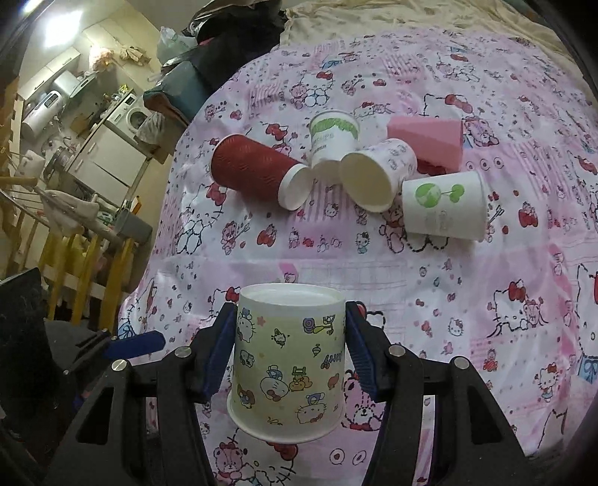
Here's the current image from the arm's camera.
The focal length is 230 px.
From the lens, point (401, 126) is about 22.4 cm away.
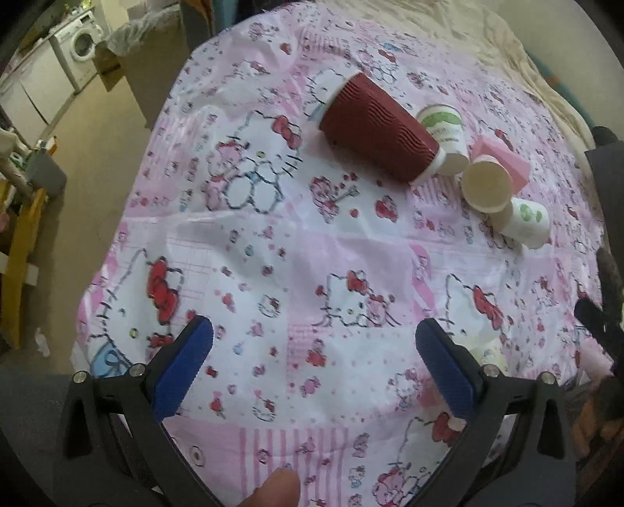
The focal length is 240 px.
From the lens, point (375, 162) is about 24.5 cm away.
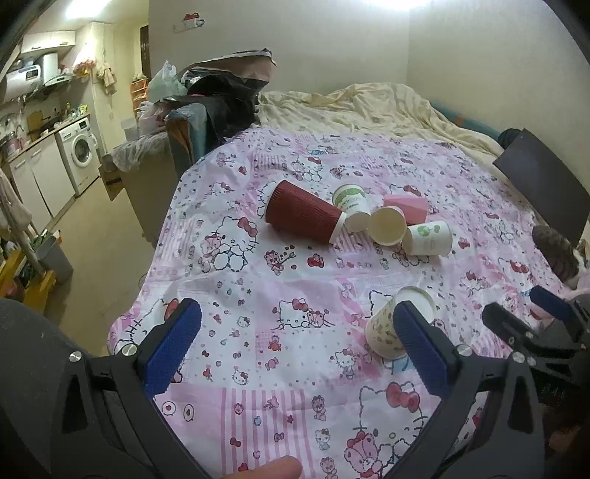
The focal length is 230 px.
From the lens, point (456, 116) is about 103.2 cm away.
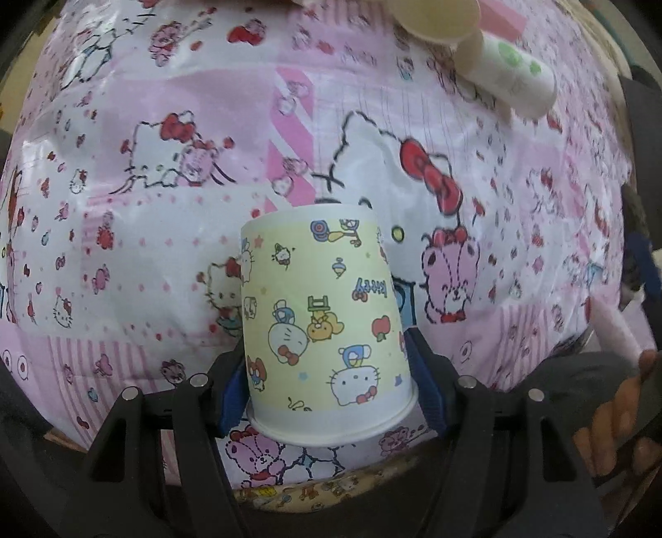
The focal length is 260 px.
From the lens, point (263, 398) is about 7.1 cm away.
